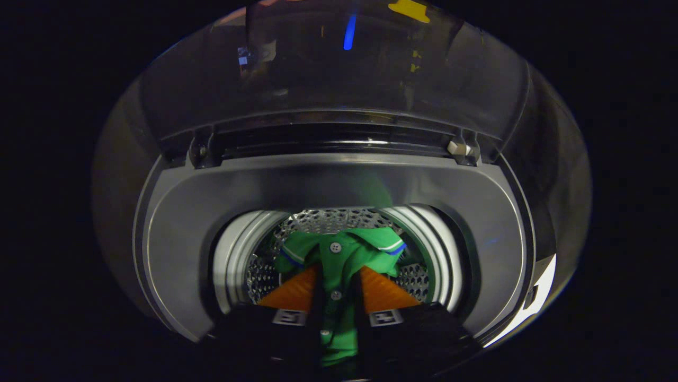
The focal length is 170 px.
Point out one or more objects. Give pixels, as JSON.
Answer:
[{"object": "washing machine", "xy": [174, 239]}, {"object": "perforated metal drum", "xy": [329, 219]}]

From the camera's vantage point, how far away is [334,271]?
125mm

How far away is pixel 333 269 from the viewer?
4.96 inches
